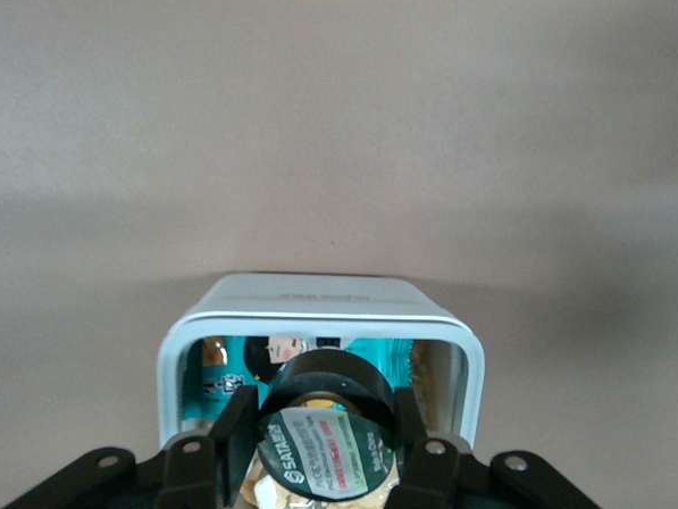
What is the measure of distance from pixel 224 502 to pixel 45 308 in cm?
24.5

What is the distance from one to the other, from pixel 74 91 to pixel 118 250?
0.336ft

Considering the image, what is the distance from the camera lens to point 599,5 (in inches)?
11.64

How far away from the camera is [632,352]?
340 millimetres

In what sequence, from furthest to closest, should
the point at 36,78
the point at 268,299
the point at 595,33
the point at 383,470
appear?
1. the point at 595,33
2. the point at 36,78
3. the point at 268,299
4. the point at 383,470

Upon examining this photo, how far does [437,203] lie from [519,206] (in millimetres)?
61

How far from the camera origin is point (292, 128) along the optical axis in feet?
0.96

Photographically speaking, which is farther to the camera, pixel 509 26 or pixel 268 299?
pixel 509 26

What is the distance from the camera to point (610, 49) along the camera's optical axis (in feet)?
0.99

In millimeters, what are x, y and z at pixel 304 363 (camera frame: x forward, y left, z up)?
(153, 12, -38)

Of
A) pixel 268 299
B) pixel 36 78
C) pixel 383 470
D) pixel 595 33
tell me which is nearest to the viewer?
pixel 383 470

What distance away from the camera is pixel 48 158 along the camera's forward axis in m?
0.28

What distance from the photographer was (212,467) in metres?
0.11

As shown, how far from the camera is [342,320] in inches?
7.52

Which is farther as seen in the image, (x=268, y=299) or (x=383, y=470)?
(x=268, y=299)

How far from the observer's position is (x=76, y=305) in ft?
0.99

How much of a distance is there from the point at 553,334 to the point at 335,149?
216mm

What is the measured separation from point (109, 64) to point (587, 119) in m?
0.32

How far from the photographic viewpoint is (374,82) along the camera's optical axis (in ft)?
0.96

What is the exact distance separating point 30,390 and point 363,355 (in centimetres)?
25.0

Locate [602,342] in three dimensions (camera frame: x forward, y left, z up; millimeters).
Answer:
(337, -207, -69)

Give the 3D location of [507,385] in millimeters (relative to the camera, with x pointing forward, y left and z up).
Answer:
(336, -131, -102)

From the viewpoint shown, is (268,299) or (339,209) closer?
(268,299)
